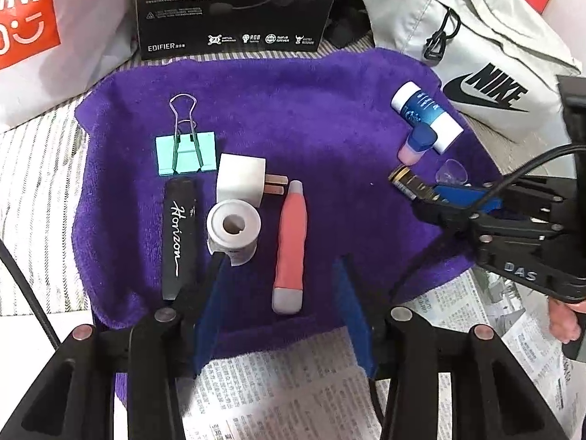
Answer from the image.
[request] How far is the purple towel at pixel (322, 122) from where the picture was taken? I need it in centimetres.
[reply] Around 24.8 cm
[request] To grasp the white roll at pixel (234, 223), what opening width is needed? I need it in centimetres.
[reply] Around 2.7 cm
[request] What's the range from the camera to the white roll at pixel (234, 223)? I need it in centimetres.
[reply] Around 15.6 cm
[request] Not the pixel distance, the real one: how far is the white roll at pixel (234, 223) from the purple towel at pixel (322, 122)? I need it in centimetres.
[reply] Around 13.6 cm
